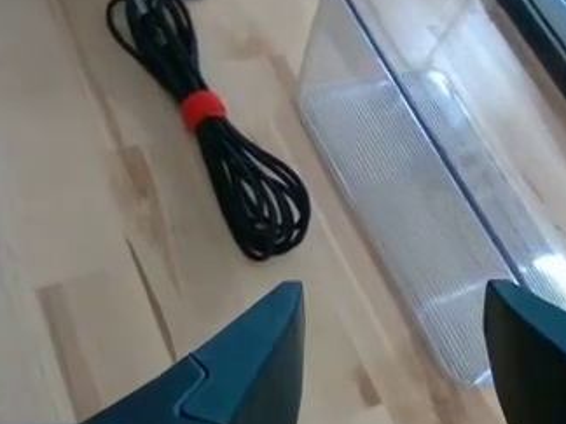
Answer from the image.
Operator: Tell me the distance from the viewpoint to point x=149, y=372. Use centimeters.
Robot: 26.3
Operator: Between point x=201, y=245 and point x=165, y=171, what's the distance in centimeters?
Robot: 4.6
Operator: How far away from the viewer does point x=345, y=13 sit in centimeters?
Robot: 26.7
